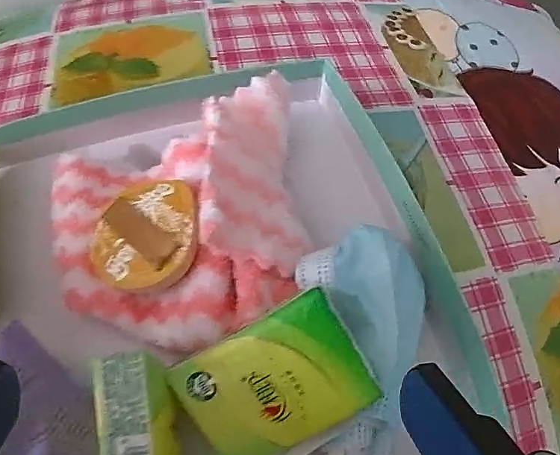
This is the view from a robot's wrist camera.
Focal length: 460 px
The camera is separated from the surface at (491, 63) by 31.5 centimetres.
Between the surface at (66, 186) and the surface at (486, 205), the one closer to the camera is the surface at (66, 186).
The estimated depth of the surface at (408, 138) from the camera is 27.2 centimetres.
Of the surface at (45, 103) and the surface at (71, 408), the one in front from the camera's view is the surface at (71, 408).
